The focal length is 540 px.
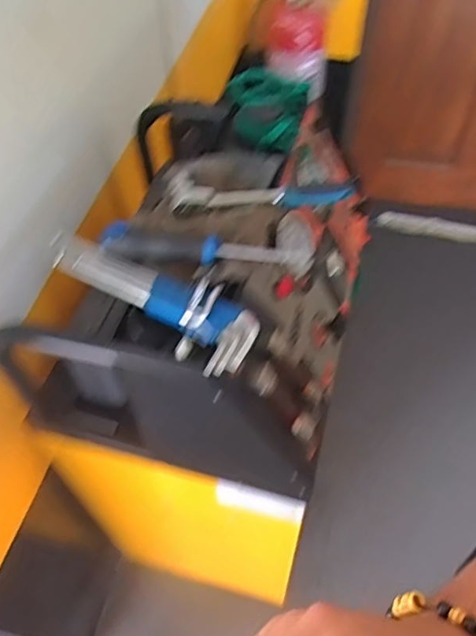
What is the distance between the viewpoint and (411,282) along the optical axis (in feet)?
6.26

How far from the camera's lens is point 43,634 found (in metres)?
1.13

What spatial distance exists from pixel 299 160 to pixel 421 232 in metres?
1.32

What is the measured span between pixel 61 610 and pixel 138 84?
107.0cm

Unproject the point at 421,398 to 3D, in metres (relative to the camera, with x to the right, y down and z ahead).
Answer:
(0.703, 0.308, 2.060)

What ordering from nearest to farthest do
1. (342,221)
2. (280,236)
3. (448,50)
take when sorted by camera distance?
(280,236) → (342,221) → (448,50)

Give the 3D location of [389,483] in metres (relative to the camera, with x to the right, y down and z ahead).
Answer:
(0.589, 0.641, 2.088)

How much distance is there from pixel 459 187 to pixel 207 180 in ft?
5.17

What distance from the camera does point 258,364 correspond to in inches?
19.77

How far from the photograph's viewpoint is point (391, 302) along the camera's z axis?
6.433 feet

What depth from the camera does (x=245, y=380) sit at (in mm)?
499

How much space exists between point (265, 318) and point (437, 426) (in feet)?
5.75

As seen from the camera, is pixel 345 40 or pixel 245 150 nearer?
pixel 245 150

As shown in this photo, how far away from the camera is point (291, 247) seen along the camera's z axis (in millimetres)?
614

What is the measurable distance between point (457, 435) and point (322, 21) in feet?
5.03

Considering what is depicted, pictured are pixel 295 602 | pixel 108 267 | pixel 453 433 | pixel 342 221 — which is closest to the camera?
pixel 108 267

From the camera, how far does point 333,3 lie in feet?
4.26

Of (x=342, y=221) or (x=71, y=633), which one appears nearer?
(x=342, y=221)

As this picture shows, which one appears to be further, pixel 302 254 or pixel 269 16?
pixel 269 16

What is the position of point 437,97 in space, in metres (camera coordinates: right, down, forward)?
(0.652, -0.718, 1.745)

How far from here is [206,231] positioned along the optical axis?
519 mm

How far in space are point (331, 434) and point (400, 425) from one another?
0.903 feet

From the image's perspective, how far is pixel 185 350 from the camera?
450 mm
